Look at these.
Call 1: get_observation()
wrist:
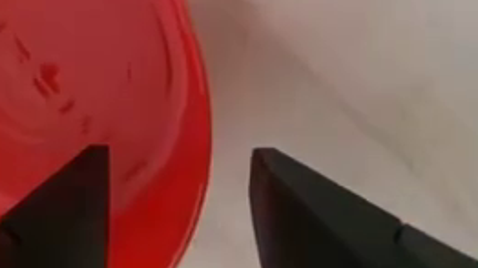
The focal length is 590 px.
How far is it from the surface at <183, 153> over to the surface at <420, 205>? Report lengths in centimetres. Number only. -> 5.9
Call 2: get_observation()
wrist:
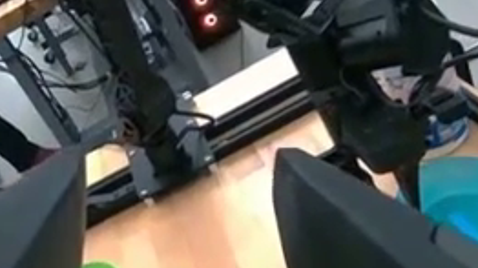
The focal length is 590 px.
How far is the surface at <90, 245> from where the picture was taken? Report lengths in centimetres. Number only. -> 85.7
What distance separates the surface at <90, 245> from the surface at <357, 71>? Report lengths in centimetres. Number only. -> 49.7
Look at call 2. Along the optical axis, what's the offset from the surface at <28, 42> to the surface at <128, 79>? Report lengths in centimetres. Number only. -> -154.4
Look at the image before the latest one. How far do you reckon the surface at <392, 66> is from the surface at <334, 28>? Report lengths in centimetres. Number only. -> 1.6
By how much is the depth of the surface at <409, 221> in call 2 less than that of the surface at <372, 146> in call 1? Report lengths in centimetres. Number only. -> 7.0
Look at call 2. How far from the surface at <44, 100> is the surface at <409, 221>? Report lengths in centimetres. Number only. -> 212.9
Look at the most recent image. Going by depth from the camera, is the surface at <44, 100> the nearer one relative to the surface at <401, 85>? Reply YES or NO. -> NO
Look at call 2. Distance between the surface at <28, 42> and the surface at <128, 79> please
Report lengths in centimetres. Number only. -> 172.9
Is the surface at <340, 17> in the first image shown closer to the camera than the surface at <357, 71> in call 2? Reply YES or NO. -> YES
